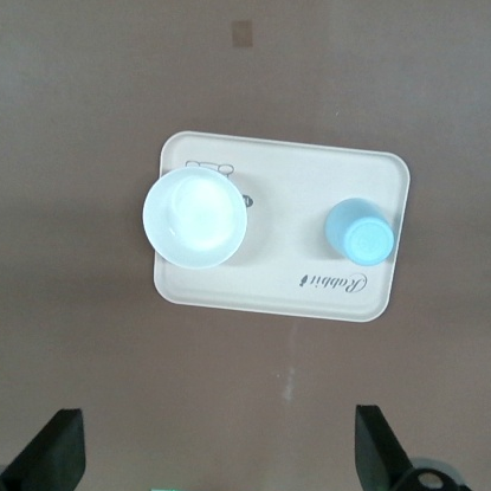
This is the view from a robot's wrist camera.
### Give the pixel coordinates of a white bowl.
(195, 214)

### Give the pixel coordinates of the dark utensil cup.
No dark utensil cup in this image

### Where in the image can you see the cream tray?
(272, 291)

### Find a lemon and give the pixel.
Not in the image

### how far the light blue cup at (359, 231) from gripper fingers
[mm] No need to be exact. Spell it out.
Three hundred fifty-six millimetres

